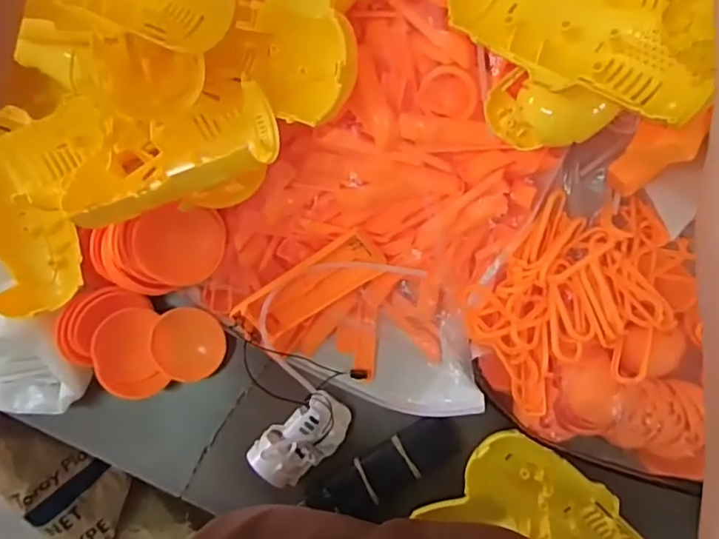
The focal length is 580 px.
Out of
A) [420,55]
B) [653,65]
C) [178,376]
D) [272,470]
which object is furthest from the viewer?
[178,376]

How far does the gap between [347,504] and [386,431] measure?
0.184 feet

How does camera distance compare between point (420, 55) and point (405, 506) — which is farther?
point (405, 506)

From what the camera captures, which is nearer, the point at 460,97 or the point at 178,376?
the point at 460,97

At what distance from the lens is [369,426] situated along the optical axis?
41.7cm

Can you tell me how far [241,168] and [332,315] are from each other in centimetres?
15.2

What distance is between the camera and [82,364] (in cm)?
41.7

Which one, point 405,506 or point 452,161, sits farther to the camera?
point 405,506

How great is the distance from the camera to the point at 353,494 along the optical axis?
0.397 metres

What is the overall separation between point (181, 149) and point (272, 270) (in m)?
0.104

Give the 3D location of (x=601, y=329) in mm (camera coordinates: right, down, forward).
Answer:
(152, 37, 362)

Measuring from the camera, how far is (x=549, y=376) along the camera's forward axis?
14.66 inches

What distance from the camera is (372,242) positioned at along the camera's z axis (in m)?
0.374

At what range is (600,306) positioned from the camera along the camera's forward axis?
361mm

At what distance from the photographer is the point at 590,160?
1.201 ft

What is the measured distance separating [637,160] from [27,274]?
0.401m

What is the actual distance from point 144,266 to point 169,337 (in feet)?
0.212

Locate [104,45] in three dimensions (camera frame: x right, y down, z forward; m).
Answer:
(-0.148, -0.130, 0.336)

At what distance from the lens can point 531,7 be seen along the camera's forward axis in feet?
0.990

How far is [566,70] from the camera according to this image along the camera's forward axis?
0.953 ft

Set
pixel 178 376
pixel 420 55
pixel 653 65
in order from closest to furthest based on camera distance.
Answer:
pixel 653 65 → pixel 420 55 → pixel 178 376

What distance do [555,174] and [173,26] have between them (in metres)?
0.245

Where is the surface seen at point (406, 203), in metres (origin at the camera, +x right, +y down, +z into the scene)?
(0.030, -0.042, 0.367)
